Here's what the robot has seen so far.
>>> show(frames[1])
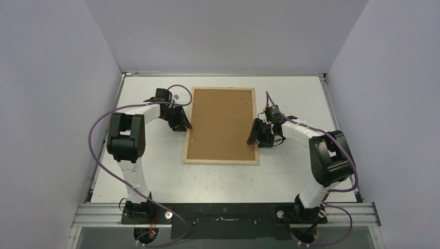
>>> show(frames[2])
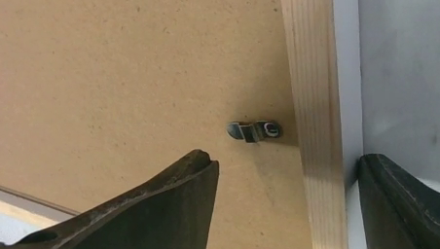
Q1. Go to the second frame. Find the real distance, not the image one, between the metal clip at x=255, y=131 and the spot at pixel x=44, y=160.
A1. Somewhere around 16.9 cm.

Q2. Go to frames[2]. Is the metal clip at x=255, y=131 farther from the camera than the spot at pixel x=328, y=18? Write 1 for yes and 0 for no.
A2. 1

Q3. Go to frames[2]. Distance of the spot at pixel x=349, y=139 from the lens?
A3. Maybe 13.4 cm.

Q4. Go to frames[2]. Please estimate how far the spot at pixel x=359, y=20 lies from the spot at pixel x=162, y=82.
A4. roughly 8.7 cm

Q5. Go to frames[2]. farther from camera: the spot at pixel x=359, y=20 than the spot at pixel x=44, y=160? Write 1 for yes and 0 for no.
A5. 0

